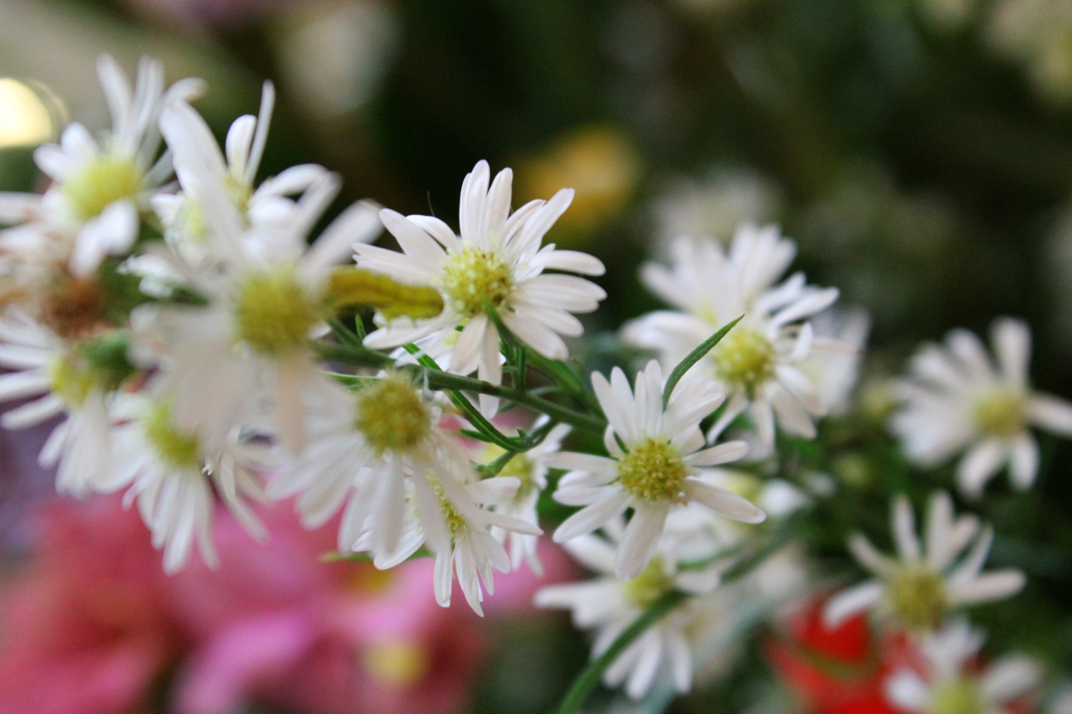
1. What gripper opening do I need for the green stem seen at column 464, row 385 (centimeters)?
Around 0.1 cm
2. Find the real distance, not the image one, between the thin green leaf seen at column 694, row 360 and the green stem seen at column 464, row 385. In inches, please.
Around 0.7 in
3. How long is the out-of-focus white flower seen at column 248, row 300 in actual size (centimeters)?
Around 2.1 cm
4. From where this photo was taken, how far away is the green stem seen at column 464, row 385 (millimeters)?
Around 97 mm
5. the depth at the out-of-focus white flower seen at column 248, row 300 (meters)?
Around 0.085 m
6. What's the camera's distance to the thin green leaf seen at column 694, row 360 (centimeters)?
Around 10.1 cm
